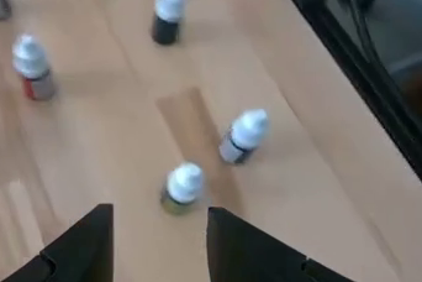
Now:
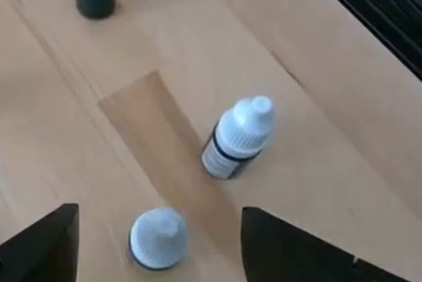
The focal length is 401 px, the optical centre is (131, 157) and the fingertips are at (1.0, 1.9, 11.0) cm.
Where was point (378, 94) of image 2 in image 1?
[344, 122]
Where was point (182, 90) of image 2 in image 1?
[212, 102]
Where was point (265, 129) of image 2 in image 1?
[263, 130]
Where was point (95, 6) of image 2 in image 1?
[164, 37]
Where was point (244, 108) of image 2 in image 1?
[251, 116]
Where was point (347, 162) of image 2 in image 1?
[315, 166]
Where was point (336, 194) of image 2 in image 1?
[304, 186]
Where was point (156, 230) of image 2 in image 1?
[186, 175]
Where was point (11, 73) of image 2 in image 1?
[101, 71]
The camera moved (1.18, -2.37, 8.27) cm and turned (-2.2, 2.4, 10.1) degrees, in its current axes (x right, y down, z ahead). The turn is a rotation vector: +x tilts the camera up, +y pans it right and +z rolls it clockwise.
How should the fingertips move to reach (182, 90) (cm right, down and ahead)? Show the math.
Same point in image 1: (212, 102)
Lens distortion: small
With the camera's turn undone = (212, 102) rotated by (2.2, -2.4, -10.1) degrees = (183, 75)
Shift in y = 75 - 90 = -15 px
Pixels from centre = 75 - 157 = -82 px
Depth = (focal length * move down - pixels from centre * move ahead) / shift = (401 * (-2.37) - (-82) * 8.27) / (-15) = (-950.37 - (-678.14)) / (-15) = -272.23 / (-15) = 18.1 cm
Right of the camera = (x - centre x) * depth / focal length = (182 - 131) * 18.1 / 401 = 2.3 cm
Down from the camera = (y - centre y) * depth / focal length = (90 - 157) * 18.1 / 401 = -3.0 cm
Offset = (right, down, depth) - fingertips = (2.3, -3.0, 18.1) - (1.0, 1.9, 11.0) = (1.3, -4.9, 7.1) cm
Would the fingertips close on that exact spot? no
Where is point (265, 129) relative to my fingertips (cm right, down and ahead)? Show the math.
Same point in image 1: (263, 130)
Lens distortion: small
With the camera's turn undone = (263, 130) rotated by (2.2, -2.4, -10.1) degrees = (237, 94)
Shift in y = 94 - 129 = -35 px
Pixels from centre = 94 - 157 = -63 px
Depth = (focal length * move down - pixels from centre * move ahead) / shift = (401 * (-2.37) - (-63) * 8.27) / (-35) = (-950.37 - (-521.01)) / (-35) = -429.36 / (-35) = 12.3 cm
Right of the camera = (x - centre x) * depth / focal length = (265 - 131) * 12.3 / 401 = 4.1 cm
Down from the camera = (y - centre y) * depth / focal length = (129 - 157) * 12.3 / 401 = -0.9 cm
Offset = (right, down, depth) - fingertips = (4.1, -0.9, 12.3) - (1.0, 1.9, 11.0) = (3.1, -2.8, 1.3) cm
Would the fingertips close on that exact spot? no
